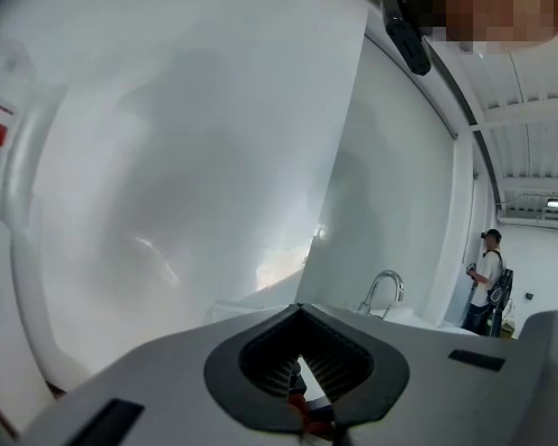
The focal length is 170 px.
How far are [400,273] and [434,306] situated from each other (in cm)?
84.6

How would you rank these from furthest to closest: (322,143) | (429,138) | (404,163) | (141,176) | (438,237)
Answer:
1. (438,237)
2. (429,138)
3. (404,163)
4. (322,143)
5. (141,176)

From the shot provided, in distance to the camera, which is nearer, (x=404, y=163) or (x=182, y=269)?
(x=182, y=269)

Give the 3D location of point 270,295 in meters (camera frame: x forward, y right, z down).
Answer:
(0.491, -0.030, 0.221)

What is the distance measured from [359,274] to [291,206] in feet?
1.942

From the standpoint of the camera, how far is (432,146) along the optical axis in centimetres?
103.3

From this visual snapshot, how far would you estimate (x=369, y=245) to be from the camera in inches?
32.07

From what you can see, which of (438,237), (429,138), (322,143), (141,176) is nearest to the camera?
(141,176)

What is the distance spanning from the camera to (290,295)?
513 mm

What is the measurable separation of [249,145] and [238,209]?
179 millimetres

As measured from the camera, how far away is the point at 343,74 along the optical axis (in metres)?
0.519

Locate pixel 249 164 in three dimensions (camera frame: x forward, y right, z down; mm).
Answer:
(449, -81, -159)

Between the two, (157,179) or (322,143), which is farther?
(322,143)

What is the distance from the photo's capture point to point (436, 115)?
1.086m

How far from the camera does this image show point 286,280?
0.504m

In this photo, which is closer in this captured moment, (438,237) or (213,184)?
(213,184)

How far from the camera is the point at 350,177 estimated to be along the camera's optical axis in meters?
0.744

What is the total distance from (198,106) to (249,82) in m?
0.172

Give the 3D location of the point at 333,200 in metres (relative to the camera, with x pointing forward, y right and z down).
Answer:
(0.720, 0.242, -0.101)

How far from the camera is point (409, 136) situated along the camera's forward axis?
0.905 m

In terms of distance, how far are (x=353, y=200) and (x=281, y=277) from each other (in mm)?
518

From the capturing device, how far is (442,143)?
111.7 cm

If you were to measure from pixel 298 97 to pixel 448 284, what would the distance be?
193.8 centimetres
